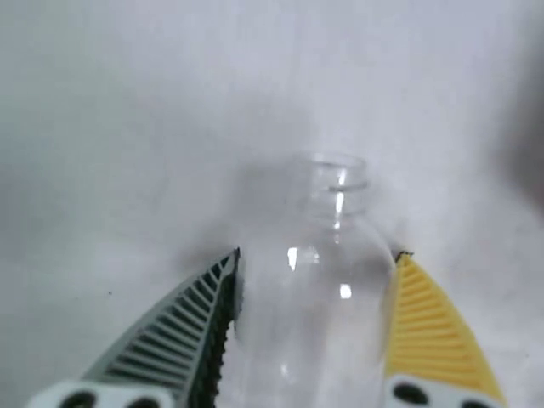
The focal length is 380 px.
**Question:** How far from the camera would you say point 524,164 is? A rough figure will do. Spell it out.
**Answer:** Eleven centimetres

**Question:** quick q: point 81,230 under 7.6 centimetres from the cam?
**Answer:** No

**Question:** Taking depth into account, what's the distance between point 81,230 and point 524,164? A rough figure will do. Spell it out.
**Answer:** Fourteen centimetres

